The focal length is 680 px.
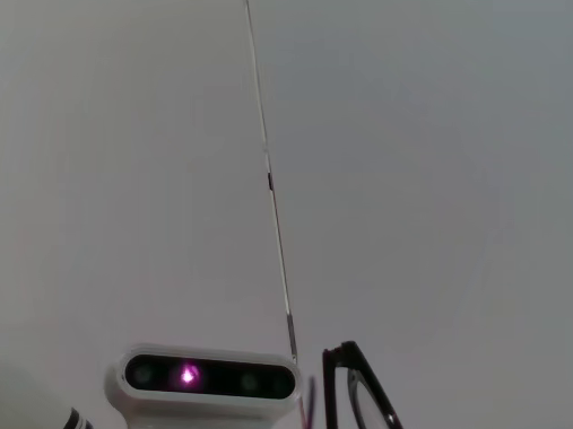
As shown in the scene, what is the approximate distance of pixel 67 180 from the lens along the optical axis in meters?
0.733

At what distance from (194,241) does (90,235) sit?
11.1 centimetres

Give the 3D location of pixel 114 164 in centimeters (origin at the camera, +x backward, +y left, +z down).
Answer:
(-73.6, 18.4, -5.4)

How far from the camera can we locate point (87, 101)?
0.729 meters

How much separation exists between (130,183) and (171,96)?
10.3 centimetres

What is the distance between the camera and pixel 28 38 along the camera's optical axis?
0.721m

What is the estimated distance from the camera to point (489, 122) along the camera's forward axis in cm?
76.5

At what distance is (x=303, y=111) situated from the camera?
749 mm

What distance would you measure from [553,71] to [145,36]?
44.5 centimetres

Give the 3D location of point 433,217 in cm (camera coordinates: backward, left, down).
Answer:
(-76.8, -16.5, 0.3)

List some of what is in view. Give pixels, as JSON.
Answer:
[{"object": "glasses", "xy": [366, 419]}]

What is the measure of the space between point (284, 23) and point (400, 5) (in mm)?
128

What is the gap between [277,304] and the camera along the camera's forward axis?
0.763 m

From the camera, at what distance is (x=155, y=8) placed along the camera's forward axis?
72.9 cm

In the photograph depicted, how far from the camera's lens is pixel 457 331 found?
779 millimetres
